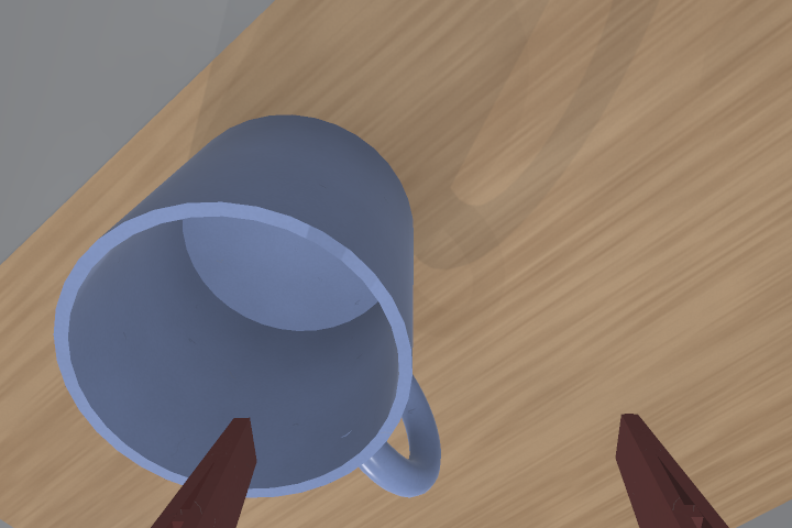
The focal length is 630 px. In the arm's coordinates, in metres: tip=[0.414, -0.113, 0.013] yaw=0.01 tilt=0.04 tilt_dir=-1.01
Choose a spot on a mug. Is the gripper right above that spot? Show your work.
Mug: at (257, 315)
Going straight down, the gripper lands at: (427, 252)
Error right in the image ~ -0.060 m
Error up in the image ~ -0.020 m
Image right, in the arm's axes = (cos(yaw), sin(yaw)) = (cos(0.01), sin(0.01)) = (1.000, 0.010)
Image up, in the arm's axes = (-sin(yaw), cos(yaw)) = (-0.010, 1.000)
Move = error right * image right + error up * image up = -0.060 * (1.000, 0.010) + (-0.020) * (-0.010, 1.000) = (-0.060, -0.021) m
Goal = tip + move = (0.414, -0.113) + (-0.060, -0.021) = (0.354, -0.134) m
Length of the move = sqrt((-0.060)**2 + (-0.021)**2) = 0.064 m
Lined up (within 0.02 m)? 0.064 >= 0.02, so no
